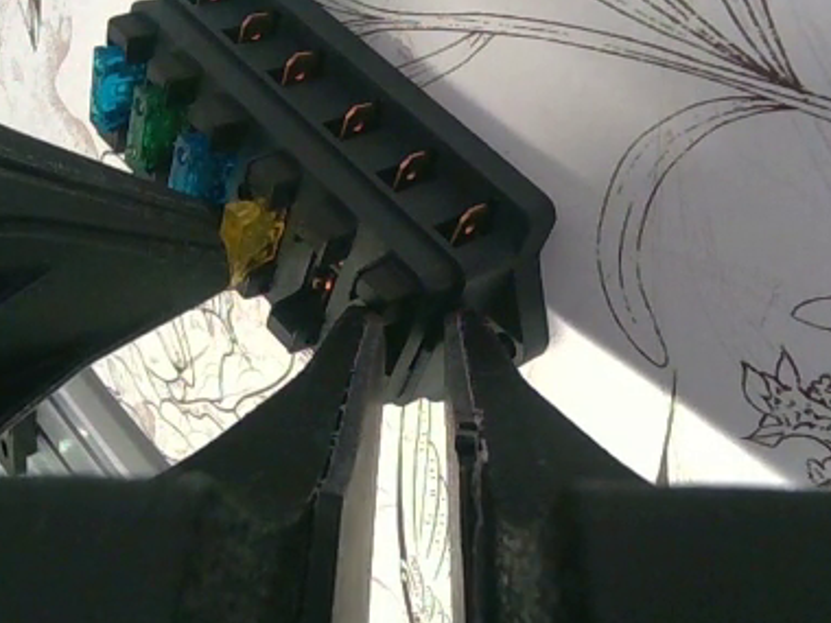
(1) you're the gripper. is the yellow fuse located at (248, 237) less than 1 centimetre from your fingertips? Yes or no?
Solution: No.
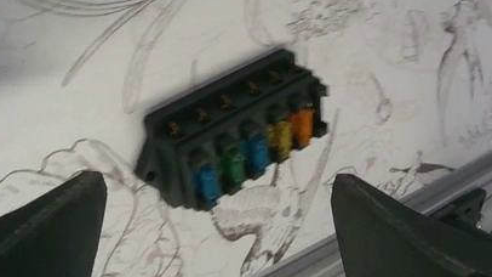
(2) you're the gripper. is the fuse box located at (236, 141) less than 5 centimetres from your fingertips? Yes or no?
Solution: No.
